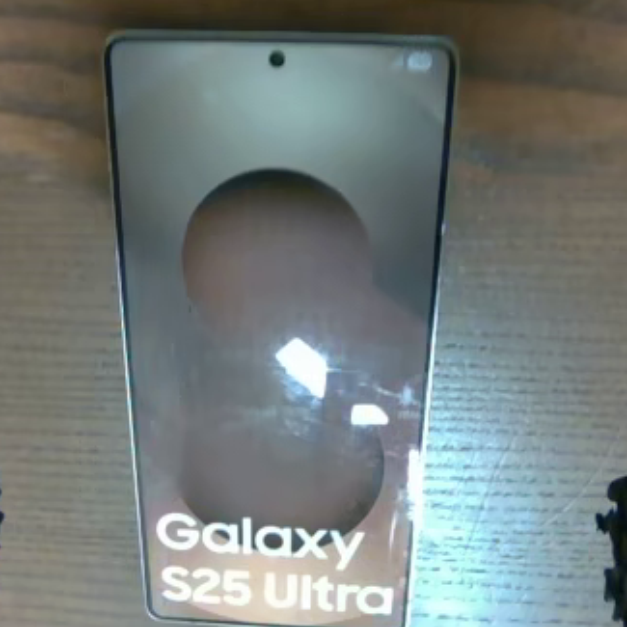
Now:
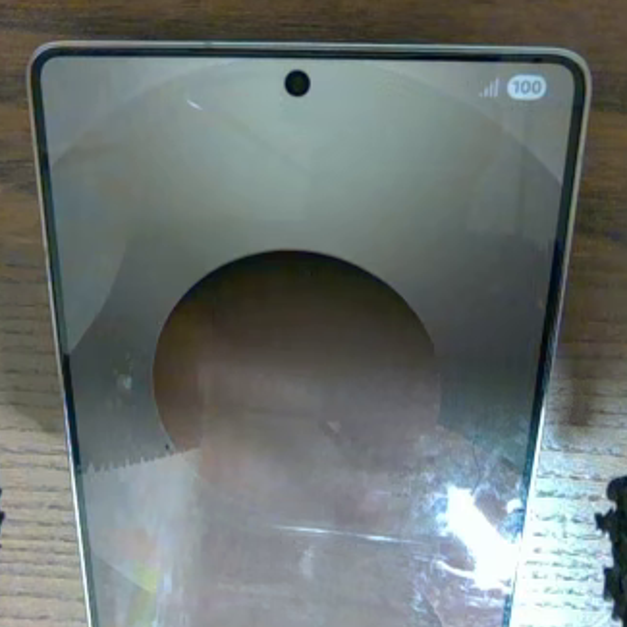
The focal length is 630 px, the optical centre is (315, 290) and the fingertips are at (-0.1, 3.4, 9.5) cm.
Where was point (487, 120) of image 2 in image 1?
[395, 85]
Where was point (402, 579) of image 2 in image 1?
[350, 399]
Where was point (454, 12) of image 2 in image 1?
[379, 13]
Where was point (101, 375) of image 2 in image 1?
[145, 261]
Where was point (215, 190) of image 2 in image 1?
[223, 130]
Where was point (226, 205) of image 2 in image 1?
[230, 140]
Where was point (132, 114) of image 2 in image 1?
[170, 82]
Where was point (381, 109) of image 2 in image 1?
[329, 76]
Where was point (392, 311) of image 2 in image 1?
[338, 207]
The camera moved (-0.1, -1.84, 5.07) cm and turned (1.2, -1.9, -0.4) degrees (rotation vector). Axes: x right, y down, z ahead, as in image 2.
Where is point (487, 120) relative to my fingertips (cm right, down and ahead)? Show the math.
In image 1: (395, 85)
Lens distortion: small
Corrected for the turn = (395, 85) rotated by (-1.2, 1.9, 0.4) degrees = (417, 99)
Shift in x = 417 - 487 = -70 px
Pixels from centre = 417 - 315 = 102 px
Depth = (focal length * move right - pixels from centre * move ahead) / shift = (630 * (-0.1) - 102 * 5.07) / (-70) = (-63 - 517.14) / (-70) = -580.14 / (-70) = 8.3 cm
Right of the camera = (x - centre x) * depth / focal length = (487 - 315) * 8.3 / 630 = 2.3 cm
Down from the camera = (y - centre y) * depth / focal length = (120 - 290) * 8.3 / 630 = -2.2 cm
Offset = (right, down, depth) - fingertips = (2.3, -2.2, 8.3) - (-0.1, 3.4, 9.5) = (2.4, -5.6, -1.2) cm
Is that point where the fingertips would close? no
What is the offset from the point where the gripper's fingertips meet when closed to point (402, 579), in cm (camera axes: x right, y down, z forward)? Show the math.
In image 1: (350, 399)
Lens distortion: small
Corrected for the turn = (350, 399) rotated by (-1.2, 1.9, 0.4) degrees = (370, 413)
Shift in y = 413 - 579 = -166 px
Pixels from centre = 413 - 290 = 123 px
Depth = (focal length * move down - pixels from centre * move ahead) / shift = (630 * (-1.84) - 123 * 5.07) / (-166) = (-1159.2 - 623.61) / (-166) = -1782.81 / (-166) = 10.7 cm
Right of the camera = (x - centre x) * depth / focal length = (402 - 315) * 10.7 / 630 = 1.5 cm
Down from the camera = (y - centre y) * depth / focal length = (579 - 290) * 10.7 / 630 = 4.9 cm
Offset = (right, down, depth) - fingertips = (1.5, 4.9, 10.7) - (-0.1, 3.4, 9.5) = (1.6, 1.5, 1.2) cm
Is that point where the fingertips would close? no
